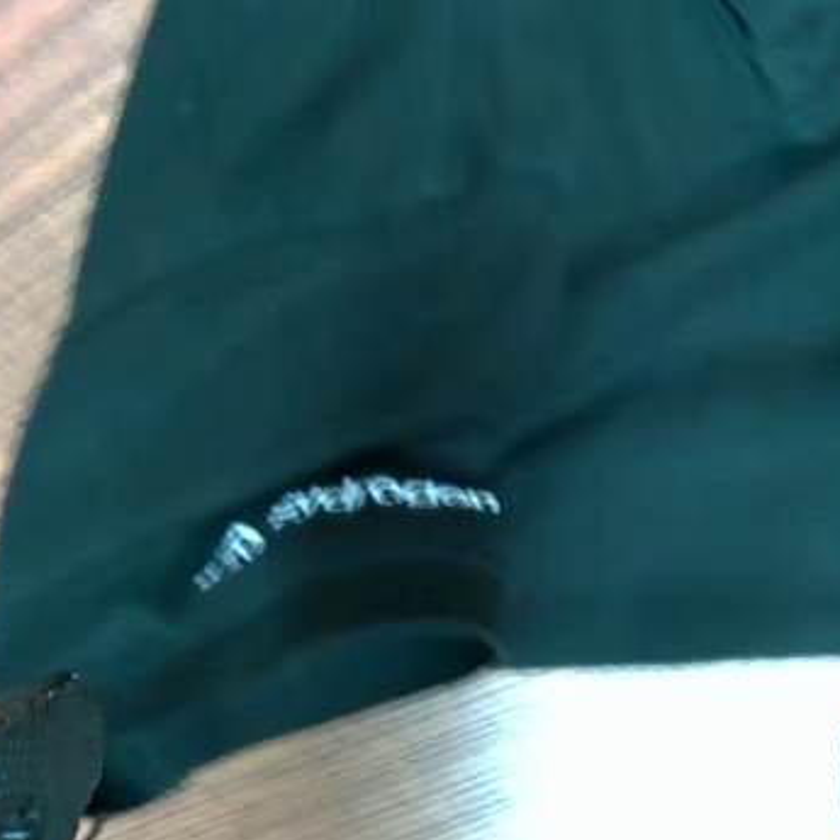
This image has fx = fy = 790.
From the fingertips, the distance to the black fabric seen at 673,320 comes to 5.4 inches.
